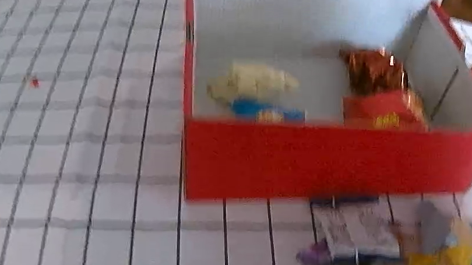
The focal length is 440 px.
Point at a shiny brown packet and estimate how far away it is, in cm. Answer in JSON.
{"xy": [374, 70], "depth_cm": 44.5}
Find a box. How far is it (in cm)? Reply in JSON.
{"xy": [336, 162], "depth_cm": 34.2}
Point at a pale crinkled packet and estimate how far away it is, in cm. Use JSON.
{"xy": [252, 80], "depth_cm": 40.7}
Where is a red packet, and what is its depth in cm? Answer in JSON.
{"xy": [386, 110], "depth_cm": 39.1}
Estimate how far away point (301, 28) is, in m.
0.471
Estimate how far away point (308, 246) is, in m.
0.357
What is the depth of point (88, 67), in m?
0.447
